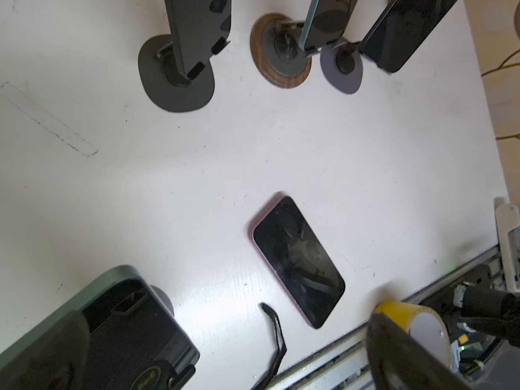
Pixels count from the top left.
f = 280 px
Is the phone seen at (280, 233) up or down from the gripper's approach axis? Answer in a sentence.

It's down in the gripper's frame.

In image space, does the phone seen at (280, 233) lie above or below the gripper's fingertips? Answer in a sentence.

In the frame, the phone seen at (280, 233) is above the gripper's fingertips.

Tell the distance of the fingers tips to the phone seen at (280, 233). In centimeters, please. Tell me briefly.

My estimate: 23.8 centimeters.

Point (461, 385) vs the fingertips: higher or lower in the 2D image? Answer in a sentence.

Point (461, 385) is lower in the 2D image.

